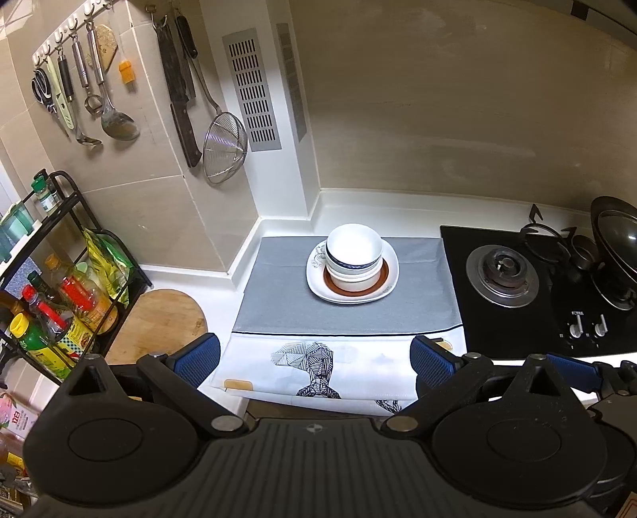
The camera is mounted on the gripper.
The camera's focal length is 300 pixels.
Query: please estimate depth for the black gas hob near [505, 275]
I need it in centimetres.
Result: The black gas hob near [505, 275] sits about 60.2 centimetres away.
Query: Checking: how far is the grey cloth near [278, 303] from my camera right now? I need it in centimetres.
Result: 68.9 centimetres or so.
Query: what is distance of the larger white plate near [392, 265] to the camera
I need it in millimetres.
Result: Roughly 678 millimetres.
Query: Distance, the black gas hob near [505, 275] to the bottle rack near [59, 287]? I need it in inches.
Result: ~41.6 inches
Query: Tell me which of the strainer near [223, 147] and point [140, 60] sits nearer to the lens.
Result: Point [140, 60] is in front.
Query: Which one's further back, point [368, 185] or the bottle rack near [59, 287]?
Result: Point [368, 185] is more distant.
